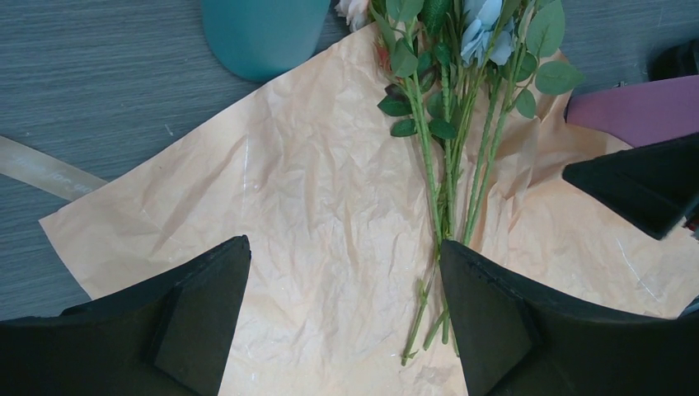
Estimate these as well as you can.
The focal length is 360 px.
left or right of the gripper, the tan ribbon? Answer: Left
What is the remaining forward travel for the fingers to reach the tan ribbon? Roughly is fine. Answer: 11 centimeters
